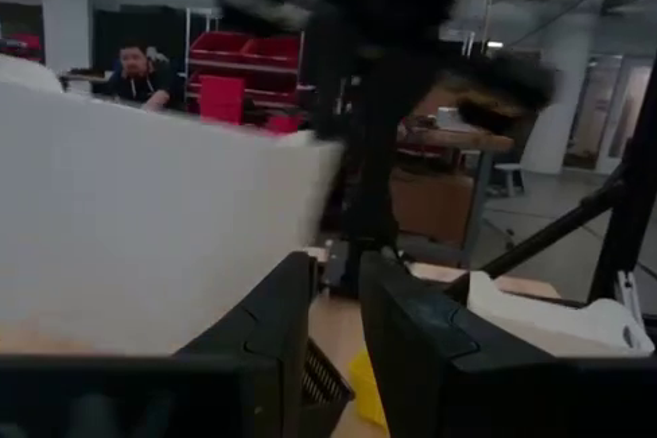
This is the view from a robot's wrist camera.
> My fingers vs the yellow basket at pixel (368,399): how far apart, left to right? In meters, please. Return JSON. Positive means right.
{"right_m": 0.057}
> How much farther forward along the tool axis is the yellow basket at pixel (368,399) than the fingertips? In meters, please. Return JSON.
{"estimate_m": 0.246}
